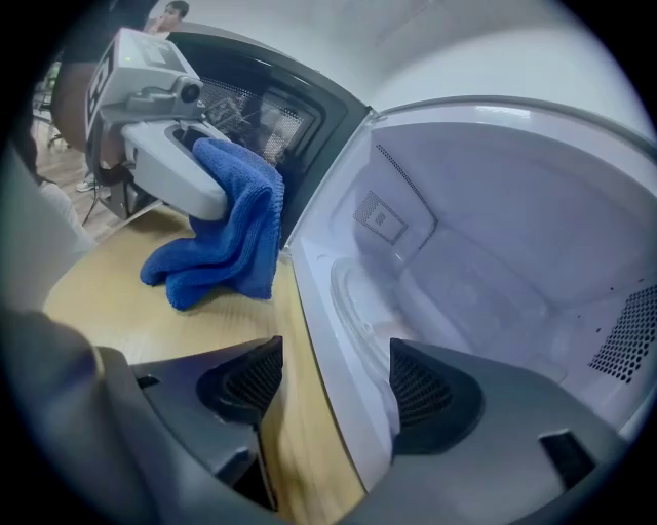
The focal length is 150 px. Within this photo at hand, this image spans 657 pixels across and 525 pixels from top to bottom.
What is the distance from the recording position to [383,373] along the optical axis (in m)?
0.096

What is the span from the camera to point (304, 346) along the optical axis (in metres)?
0.136

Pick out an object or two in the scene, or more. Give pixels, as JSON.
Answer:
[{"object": "glass turntable plate", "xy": [358, 298]}]

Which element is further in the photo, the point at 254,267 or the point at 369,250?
the point at 369,250

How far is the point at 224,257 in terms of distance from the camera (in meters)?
0.092

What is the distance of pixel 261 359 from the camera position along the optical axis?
0.068 m

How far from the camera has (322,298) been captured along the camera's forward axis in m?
0.144

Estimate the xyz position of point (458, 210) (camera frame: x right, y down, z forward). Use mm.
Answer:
(227, -91, 220)

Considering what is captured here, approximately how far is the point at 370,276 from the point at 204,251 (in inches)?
9.07

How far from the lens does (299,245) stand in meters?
0.223

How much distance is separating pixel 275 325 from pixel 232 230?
0.099 metres

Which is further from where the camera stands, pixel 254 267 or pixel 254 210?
pixel 254 267

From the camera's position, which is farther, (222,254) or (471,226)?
(471,226)

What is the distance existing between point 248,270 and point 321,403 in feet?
0.399

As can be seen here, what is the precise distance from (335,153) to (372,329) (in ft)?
0.701

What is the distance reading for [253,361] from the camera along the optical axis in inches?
2.42

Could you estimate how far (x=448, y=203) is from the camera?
224 millimetres

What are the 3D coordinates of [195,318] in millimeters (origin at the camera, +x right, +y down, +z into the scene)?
(-110, 46, 99)
